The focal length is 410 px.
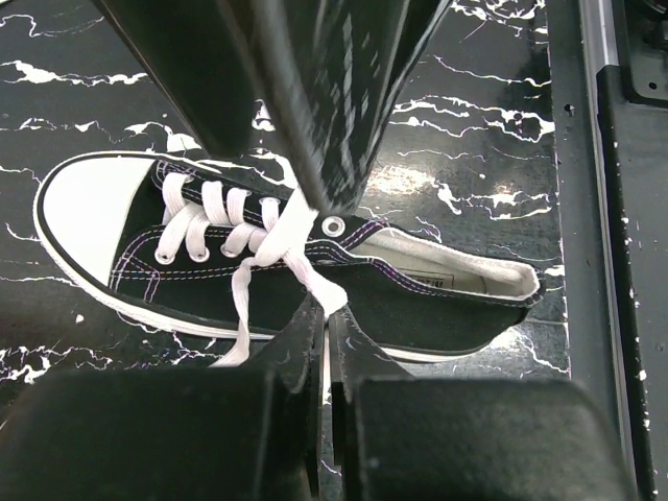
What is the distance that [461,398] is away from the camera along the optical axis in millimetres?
33

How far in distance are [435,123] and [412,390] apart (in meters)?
0.274

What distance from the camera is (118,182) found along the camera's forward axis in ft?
0.671

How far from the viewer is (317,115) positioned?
0.227ft

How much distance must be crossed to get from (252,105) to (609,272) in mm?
265

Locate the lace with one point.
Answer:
(302, 273)

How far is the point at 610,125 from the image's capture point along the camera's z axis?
29.2 centimetres

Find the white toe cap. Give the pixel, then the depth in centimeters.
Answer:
(89, 214), 20.1 centimeters

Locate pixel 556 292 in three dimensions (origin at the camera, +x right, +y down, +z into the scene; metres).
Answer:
(0.139, 0.024, 0.254)

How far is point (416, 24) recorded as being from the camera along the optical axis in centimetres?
7.9

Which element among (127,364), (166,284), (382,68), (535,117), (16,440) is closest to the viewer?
(16,440)

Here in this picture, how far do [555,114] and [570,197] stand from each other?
71mm

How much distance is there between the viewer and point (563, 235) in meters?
0.274

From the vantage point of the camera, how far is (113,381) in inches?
1.31

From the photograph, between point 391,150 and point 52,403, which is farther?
point 391,150

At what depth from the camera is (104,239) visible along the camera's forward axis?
0.199m

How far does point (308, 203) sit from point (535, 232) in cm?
22.4

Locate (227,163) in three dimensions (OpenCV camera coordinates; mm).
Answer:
(-69, -58, 260)

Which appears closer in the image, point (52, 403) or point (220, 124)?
point (52, 403)
